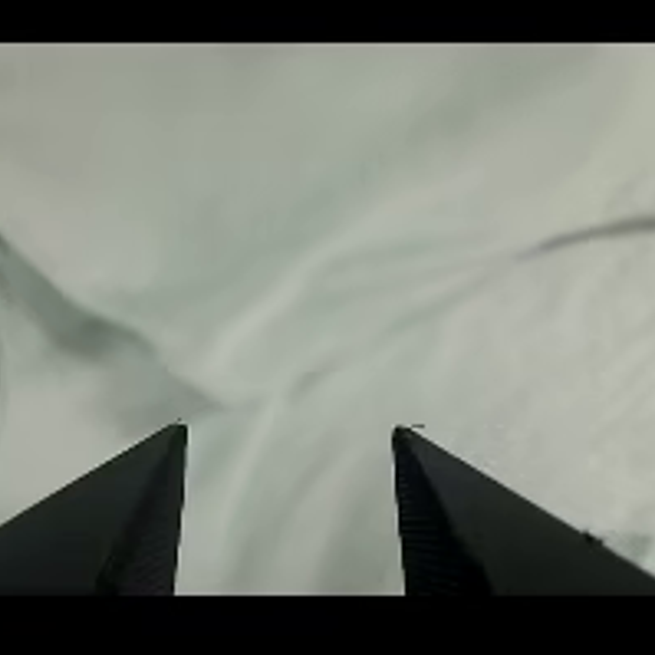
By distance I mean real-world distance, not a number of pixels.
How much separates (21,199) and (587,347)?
23.0 cm

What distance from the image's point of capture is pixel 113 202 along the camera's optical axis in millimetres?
214

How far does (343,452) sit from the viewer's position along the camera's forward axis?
29.2 cm

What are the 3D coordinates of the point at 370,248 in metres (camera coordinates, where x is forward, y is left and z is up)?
(0.259, -0.014, 0.026)

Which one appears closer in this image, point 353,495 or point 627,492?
point 353,495

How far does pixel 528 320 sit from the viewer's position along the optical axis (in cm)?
30.8

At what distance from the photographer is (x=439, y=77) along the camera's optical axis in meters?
0.24

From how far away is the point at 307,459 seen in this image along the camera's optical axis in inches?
11.20

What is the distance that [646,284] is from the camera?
1.089 feet

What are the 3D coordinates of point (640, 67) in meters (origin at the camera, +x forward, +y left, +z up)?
(0.281, -0.109, 0.091)

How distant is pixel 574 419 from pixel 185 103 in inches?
8.74

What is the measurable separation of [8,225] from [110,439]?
0.07 metres

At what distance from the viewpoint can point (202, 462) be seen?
0.867 ft

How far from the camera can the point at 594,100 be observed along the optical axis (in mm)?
277

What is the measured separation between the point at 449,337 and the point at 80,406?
0.438 ft

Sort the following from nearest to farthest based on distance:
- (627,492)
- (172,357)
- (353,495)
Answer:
(172,357), (353,495), (627,492)

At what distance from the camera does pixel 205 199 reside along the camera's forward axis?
0.23 meters

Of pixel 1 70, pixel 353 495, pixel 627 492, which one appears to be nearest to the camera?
pixel 1 70

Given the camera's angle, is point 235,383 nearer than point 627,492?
Yes

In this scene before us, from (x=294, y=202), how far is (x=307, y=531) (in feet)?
0.43

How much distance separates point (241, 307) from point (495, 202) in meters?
0.10

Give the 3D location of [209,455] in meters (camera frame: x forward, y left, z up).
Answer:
(0.264, 0.040, -0.043)

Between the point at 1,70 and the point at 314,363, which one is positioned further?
the point at 314,363
